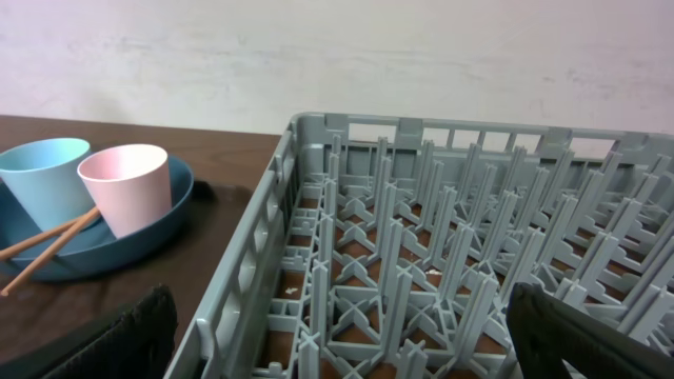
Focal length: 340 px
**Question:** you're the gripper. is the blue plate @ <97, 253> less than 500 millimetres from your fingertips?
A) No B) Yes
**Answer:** B

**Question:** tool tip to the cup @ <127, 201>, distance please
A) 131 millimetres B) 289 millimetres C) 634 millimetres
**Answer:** B

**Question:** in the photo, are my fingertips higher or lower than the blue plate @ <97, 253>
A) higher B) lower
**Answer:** B

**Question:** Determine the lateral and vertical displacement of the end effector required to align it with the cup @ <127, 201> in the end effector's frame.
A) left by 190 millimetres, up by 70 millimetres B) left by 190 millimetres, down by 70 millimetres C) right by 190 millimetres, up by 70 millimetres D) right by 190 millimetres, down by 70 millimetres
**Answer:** B

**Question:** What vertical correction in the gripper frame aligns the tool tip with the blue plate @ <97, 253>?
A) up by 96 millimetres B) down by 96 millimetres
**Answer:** B

